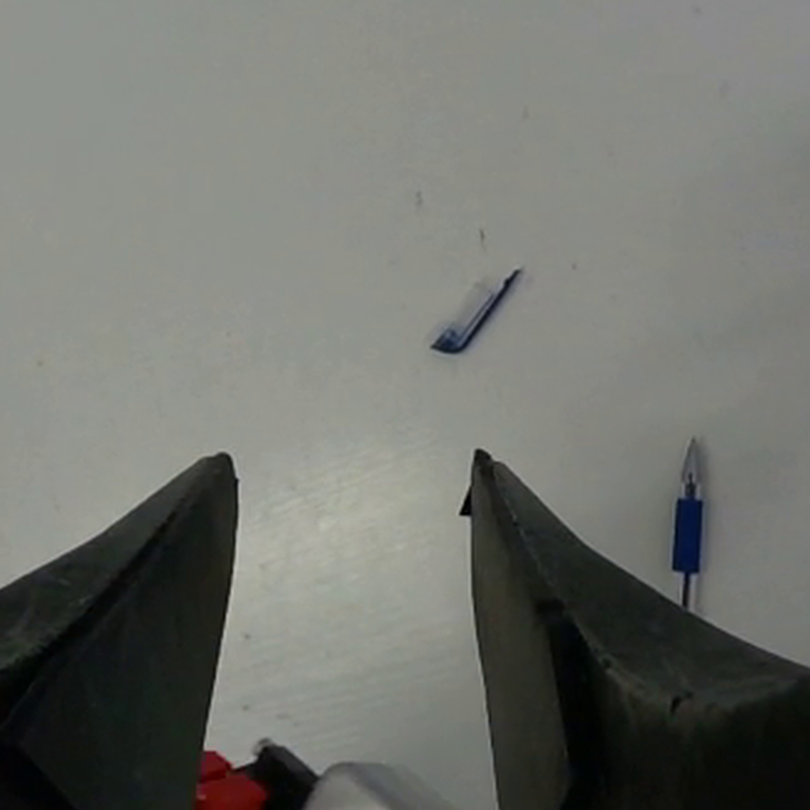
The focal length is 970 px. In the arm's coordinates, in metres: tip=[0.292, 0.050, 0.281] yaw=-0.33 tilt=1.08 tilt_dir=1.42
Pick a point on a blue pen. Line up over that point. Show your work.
Blue pen: at (688, 509)
Spot straight below the gripper: (591, 517)
Error right in the image ≈ 0.039 m
Error up in the image ≈ 0.003 m
Image right, in the arm's axes = (cos(yaw), sin(yaw)) = (cos(-0.33), sin(-0.33)) = (0.946, -0.324)
Image up, in the arm's axes = (-sin(yaw), cos(yaw)) = (0.324, 0.946)
Move = error right × image right + error up × image up = 0.039 × (0.946, -0.324) + 0.003 × (0.324, 0.946) = (0.038, -0.010) m
New position = tip + move = (0.292, 0.050) + (0.038, -0.010) = (0.330, 0.040) m
Length of the move = √(0.038² + (-0.010)²) = 0.039 m
Already lined up (within 0.02 m)? 0.039 ≥ 0.02, so no
